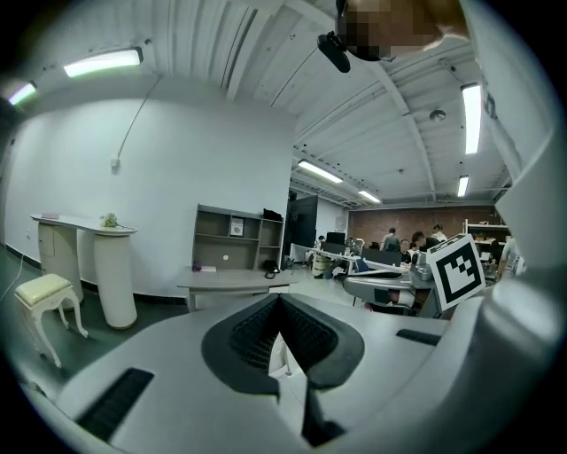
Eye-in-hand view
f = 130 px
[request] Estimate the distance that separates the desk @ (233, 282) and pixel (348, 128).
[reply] 2.64 m
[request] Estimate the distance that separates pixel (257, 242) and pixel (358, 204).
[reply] 5.03 m
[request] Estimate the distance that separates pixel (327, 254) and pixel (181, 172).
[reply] 3.33 m
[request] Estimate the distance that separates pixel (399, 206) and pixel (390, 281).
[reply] 5.98 m
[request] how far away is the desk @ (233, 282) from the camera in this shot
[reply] Estimated at 0.99 m.
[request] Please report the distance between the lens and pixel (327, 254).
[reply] I'd estimate 3.30 m.
